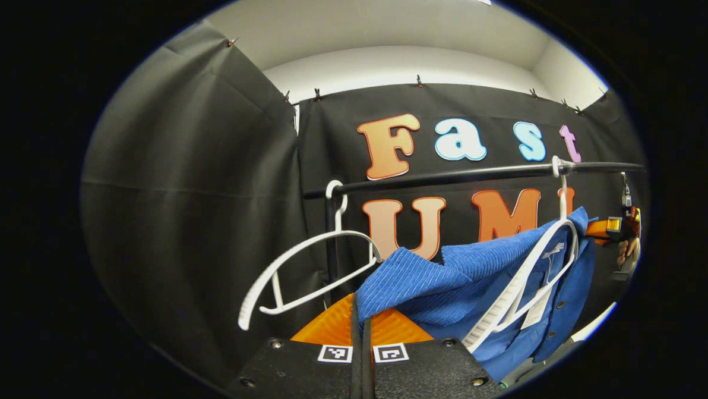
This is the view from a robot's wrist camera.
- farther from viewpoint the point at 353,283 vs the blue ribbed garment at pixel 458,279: point at 353,283
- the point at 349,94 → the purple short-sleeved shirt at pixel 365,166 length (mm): not in view
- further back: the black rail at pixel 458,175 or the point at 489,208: point at 489,208
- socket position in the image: no socket in this image
